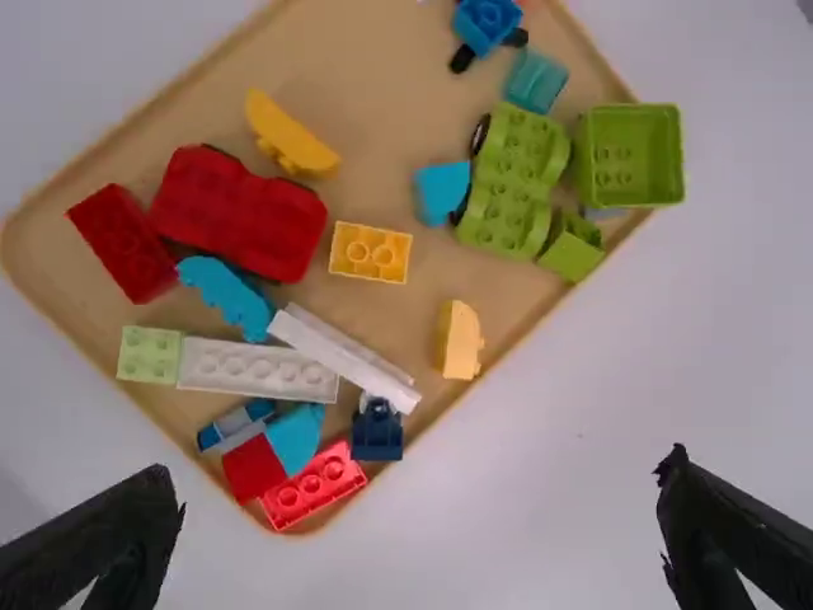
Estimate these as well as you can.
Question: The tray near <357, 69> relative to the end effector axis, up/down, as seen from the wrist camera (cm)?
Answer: 7.2 up

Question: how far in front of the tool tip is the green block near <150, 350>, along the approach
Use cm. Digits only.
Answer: 17.8

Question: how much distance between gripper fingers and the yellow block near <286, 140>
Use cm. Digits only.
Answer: 24.5

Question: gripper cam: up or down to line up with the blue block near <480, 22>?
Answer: up

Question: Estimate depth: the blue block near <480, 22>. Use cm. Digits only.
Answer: 31.2

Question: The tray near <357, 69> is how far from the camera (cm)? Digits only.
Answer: 32.3

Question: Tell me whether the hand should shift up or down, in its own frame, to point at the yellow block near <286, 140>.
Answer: up

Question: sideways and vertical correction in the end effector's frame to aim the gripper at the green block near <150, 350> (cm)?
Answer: 15.7 left, 7.5 down

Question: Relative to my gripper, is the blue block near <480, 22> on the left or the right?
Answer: right

